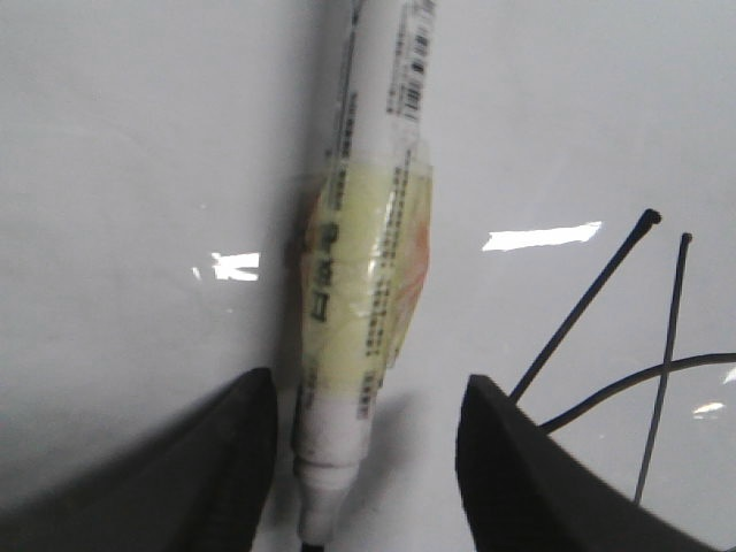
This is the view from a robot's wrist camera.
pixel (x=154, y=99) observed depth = 11.1 centimeters
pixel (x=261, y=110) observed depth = 11.9 centimeters
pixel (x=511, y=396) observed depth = 15.9 centimeters
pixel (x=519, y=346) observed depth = 15.8 centimeters
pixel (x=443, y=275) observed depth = 14.4 centimeters
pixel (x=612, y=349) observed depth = 17.2 centimeters
